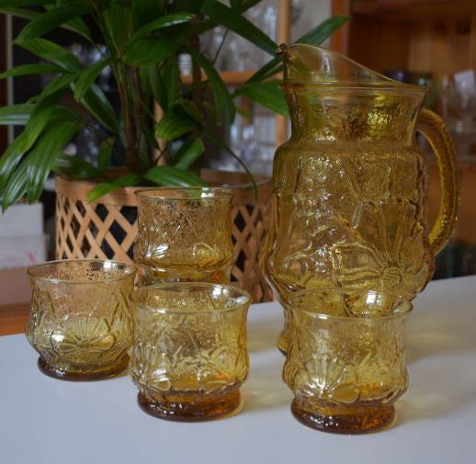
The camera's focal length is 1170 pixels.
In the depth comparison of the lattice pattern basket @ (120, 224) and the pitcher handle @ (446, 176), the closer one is the pitcher handle.
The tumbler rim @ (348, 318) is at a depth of 72.7 cm.
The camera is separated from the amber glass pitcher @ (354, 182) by 81.9 cm.
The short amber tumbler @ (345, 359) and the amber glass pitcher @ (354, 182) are 14.5 cm apart.
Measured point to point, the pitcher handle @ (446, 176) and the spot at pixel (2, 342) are 36.5 cm apart.
